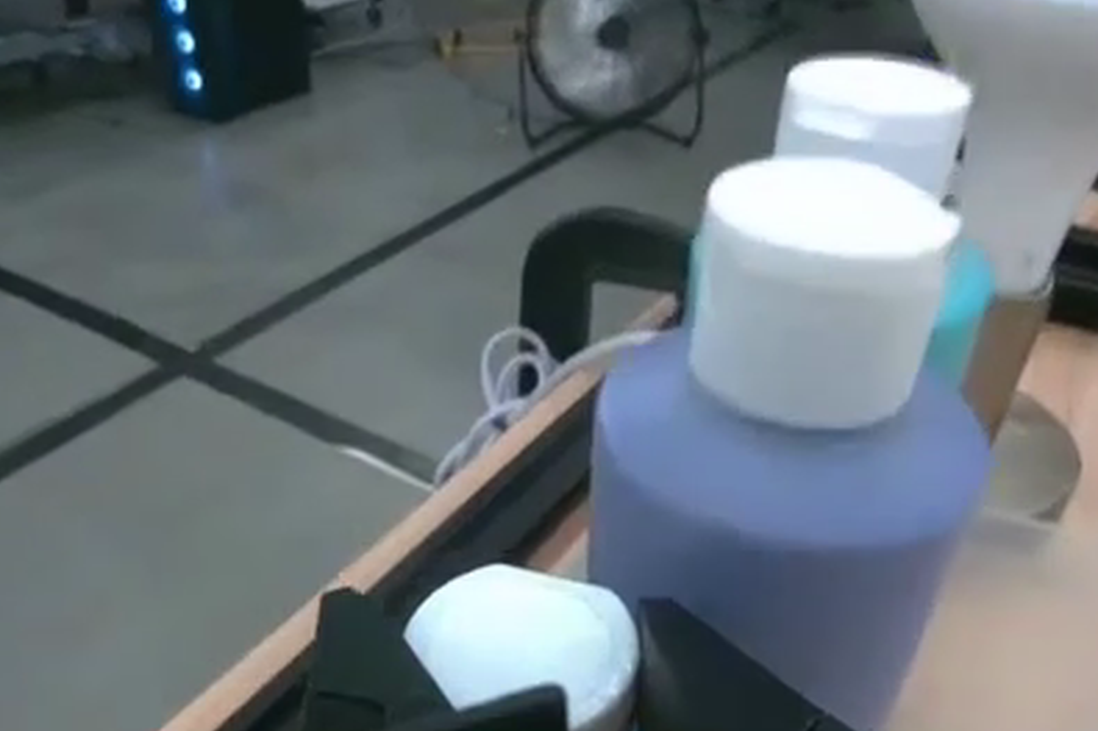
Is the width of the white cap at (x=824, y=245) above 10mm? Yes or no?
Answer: yes
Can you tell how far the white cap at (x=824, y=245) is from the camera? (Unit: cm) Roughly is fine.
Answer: It's 9cm away.
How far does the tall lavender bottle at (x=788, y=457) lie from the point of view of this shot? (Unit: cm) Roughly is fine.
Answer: Estimated at 10cm.
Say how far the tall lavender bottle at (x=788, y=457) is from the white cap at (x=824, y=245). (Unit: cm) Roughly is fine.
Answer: Best guess: 2cm.
